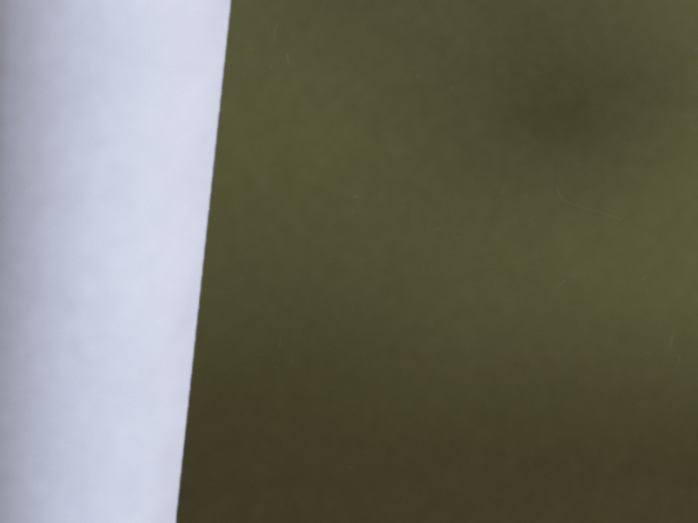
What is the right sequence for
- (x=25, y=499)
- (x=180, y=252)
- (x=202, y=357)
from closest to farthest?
(x=180, y=252) < (x=25, y=499) < (x=202, y=357)

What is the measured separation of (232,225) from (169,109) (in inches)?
25.80

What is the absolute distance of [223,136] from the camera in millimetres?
1206

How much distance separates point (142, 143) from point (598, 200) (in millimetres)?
674

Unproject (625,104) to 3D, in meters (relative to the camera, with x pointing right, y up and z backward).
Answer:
(0.152, 0.087, -1.194)

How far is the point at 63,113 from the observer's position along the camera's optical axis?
588mm

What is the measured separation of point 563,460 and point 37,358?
0.799 metres

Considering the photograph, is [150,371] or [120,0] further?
[150,371]

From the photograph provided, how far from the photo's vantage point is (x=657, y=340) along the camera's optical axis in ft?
4.356

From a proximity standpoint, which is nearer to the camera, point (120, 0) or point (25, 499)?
point (120, 0)

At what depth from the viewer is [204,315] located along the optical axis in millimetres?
1306

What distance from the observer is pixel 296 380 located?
53.07 inches

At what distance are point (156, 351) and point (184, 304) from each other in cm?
1.7

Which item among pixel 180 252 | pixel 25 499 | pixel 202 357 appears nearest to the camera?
pixel 180 252

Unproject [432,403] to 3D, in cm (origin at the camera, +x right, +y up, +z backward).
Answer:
(5.2, -8.9, -136.5)

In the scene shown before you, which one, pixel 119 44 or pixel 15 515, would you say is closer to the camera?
pixel 119 44

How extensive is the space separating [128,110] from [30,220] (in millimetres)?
49

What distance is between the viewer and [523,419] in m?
1.377

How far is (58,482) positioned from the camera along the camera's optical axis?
682mm

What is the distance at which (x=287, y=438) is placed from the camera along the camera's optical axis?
1386mm

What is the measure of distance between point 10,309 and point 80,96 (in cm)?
8.5

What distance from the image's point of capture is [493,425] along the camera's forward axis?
4.531 ft

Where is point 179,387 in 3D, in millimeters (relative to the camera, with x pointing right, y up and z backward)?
(-54, -40, -688)
